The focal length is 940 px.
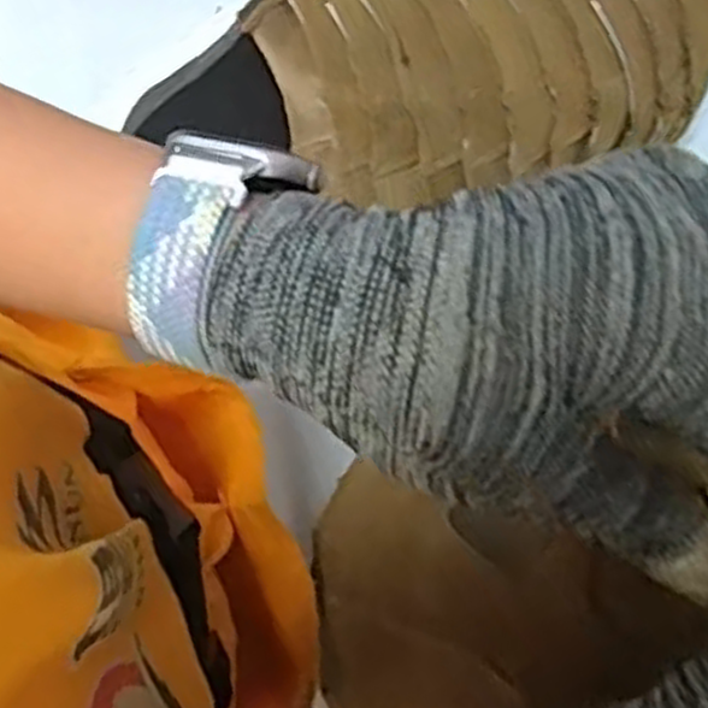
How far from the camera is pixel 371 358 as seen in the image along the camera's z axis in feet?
0.73

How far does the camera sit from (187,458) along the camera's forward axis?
521mm

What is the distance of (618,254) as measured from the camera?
0.705 ft

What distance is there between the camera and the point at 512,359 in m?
0.21

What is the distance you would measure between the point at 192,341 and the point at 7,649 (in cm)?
8.9

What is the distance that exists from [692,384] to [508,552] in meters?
0.20

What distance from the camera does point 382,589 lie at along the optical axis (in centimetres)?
41.9

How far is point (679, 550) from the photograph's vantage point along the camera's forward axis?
233mm

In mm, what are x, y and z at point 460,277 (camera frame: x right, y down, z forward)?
(24, -18, 219)

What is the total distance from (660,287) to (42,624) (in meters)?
0.18

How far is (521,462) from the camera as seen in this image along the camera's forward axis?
0.22 m

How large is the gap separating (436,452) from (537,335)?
36 millimetres

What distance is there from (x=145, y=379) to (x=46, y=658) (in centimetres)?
18.6

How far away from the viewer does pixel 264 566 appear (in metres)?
0.47

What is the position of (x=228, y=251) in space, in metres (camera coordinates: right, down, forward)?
(-0.032, -0.026, 0.233)

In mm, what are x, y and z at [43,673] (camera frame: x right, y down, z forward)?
(-84, 84, 260)

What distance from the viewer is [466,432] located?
220 mm
